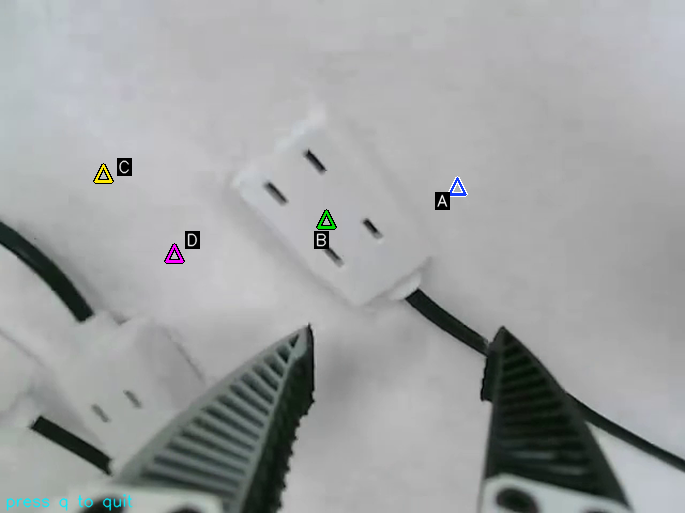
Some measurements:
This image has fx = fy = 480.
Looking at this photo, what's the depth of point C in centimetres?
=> 14 centimeters.
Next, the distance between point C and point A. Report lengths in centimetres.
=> 10 centimeters.
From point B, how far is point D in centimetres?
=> 5 centimeters.
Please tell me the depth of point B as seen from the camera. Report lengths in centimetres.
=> 14 centimeters.
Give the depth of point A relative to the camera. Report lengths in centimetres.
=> 14 centimeters.
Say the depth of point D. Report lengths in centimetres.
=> 15 centimeters.
